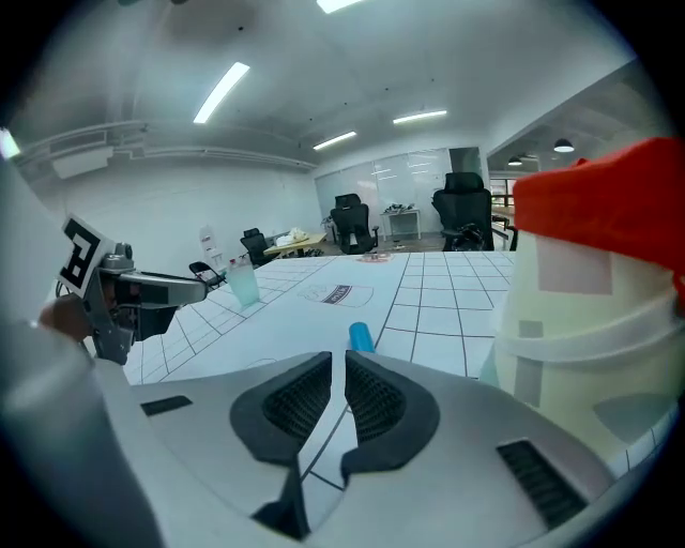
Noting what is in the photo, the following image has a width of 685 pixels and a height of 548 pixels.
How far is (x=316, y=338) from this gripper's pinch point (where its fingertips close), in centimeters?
16.0

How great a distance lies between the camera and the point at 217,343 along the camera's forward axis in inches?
10.49

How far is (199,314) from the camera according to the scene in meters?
0.40

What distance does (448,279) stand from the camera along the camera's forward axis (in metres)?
0.34

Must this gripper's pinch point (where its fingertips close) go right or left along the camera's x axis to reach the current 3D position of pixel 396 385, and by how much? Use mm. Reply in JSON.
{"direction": "right", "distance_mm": 34}

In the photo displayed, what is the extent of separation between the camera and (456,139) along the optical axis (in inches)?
118.85

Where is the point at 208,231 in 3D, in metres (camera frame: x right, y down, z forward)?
(-2.621, -0.776, 2.629)

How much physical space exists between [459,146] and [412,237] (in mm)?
2903

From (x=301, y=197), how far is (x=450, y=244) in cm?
502.1

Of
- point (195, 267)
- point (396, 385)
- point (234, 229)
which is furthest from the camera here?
point (234, 229)

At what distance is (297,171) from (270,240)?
9.457ft

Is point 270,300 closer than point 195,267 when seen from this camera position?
Yes

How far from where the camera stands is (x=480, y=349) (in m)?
0.16

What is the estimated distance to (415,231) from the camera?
14.309 feet

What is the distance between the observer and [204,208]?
101.84 inches

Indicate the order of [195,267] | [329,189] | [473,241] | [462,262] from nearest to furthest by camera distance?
[462,262] → [473,241] → [195,267] → [329,189]

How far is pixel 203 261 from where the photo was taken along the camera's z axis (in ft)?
8.54

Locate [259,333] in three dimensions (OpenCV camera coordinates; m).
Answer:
(-0.158, 0.123, 0.285)

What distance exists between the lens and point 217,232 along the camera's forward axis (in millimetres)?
2847

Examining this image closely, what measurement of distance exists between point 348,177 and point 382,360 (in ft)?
18.63

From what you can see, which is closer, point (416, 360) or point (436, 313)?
point (416, 360)

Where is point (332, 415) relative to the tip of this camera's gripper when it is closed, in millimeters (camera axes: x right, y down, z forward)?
(-1, 97, 27)

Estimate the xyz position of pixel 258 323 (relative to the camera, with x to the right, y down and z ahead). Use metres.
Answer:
(-0.177, 0.115, 0.319)

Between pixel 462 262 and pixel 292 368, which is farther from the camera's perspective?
pixel 462 262

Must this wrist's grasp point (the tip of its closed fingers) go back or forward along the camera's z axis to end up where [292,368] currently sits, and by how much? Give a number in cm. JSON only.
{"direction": "back", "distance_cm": 2.5}

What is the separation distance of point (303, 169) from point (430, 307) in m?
6.23

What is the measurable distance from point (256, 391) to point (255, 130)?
14.090 feet
